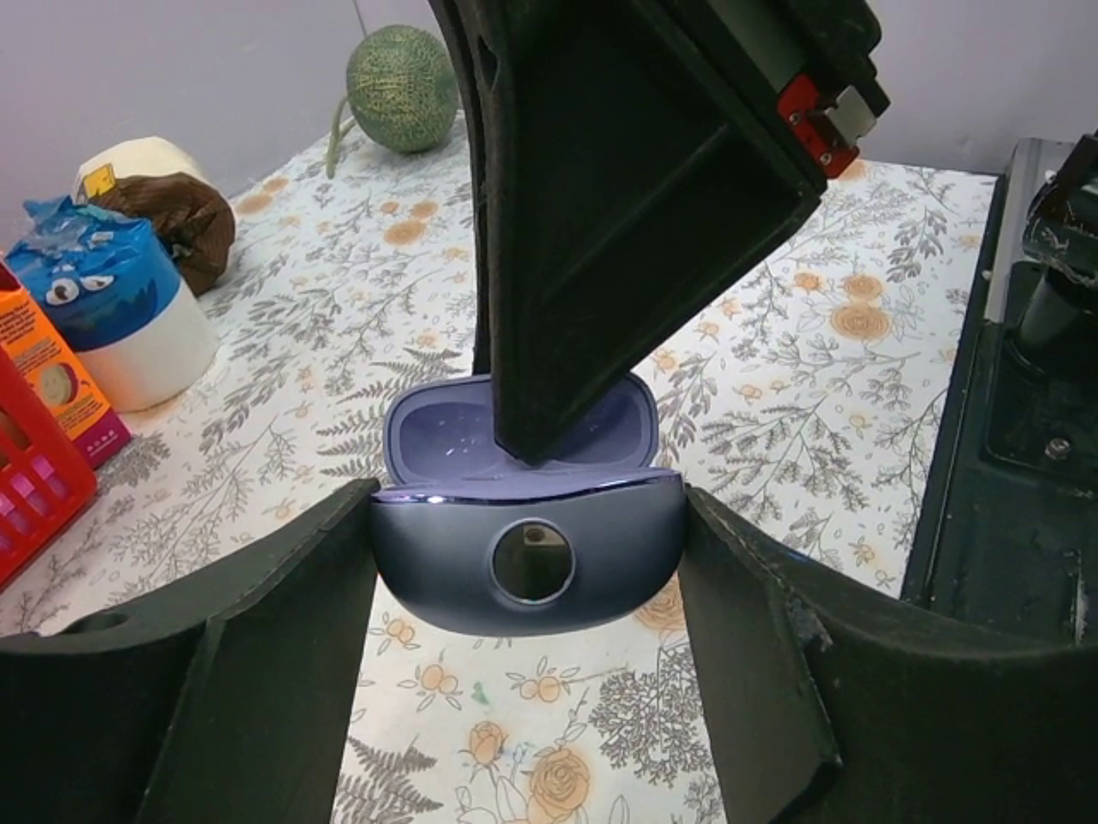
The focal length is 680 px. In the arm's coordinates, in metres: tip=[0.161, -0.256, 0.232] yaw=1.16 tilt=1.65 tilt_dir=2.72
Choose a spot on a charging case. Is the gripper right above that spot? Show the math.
Charging case: pixel (532, 546)
Spot straight below the gripper: (585, 788)
Gap right in the picture ≈ 0.002 m
Gap up in the picture ≈ -0.022 m, after correcting for the viewing angle (in raw pixels, the point is above the landing spot)
Picture right, in the arm's axes = (cos(yaw), sin(yaw)) = (cos(1.16), sin(1.16)) = (0.399, 0.917)
Picture up, in the arm's axes = (-sin(yaw), cos(yaw)) = (-0.917, 0.399)
Move = gap right × picture right + gap up × picture up = 0.002 × (0.399, 0.917) + (-0.022) × (-0.917, 0.399) = (0.021, -0.007) m
Goal = tip + move = (0.161, -0.256) + (0.021, -0.007) = (0.182, -0.263) m
Length of the move = √(0.021² + (-0.007)²) = 0.022 m
Lined up (within 0.02 m)? 0.022 ≥ 0.02, so no
